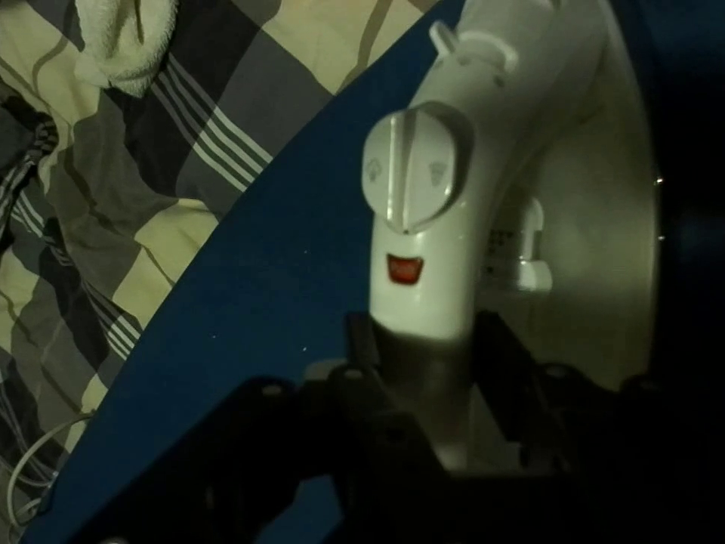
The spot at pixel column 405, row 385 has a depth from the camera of 15.2 centimetres.
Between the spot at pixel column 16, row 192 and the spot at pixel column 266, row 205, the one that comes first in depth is the spot at pixel column 266, row 205.
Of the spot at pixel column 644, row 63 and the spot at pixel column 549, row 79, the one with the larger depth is the spot at pixel column 644, row 63.
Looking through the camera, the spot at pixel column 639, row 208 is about 19.5 centimetres away.
